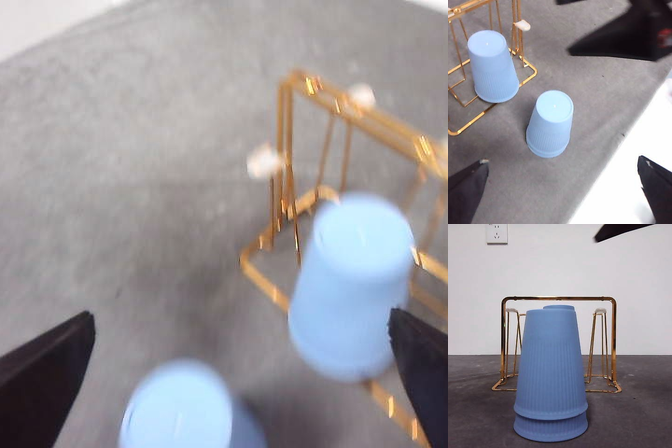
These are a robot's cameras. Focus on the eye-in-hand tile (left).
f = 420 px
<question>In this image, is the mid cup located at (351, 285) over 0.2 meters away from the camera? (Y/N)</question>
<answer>Y</answer>
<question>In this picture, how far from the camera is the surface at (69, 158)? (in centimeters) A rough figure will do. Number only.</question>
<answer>54</answer>
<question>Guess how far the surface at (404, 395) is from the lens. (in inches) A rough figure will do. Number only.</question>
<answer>13</answer>
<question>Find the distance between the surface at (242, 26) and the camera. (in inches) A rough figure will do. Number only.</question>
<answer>27</answer>
